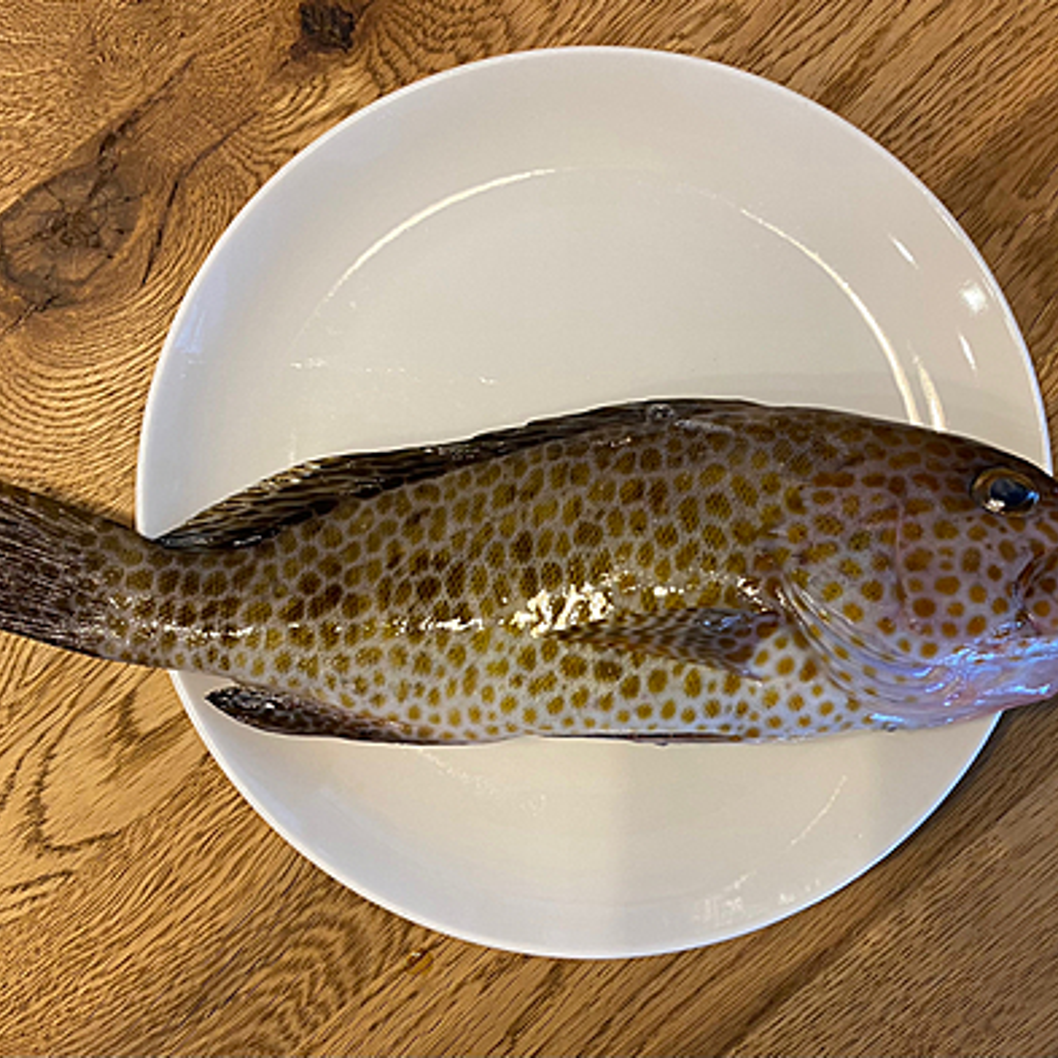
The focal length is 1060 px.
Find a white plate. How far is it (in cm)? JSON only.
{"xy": [534, 324], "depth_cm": 32.1}
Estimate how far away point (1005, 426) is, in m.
0.304
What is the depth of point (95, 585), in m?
0.285
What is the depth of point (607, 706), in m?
0.269
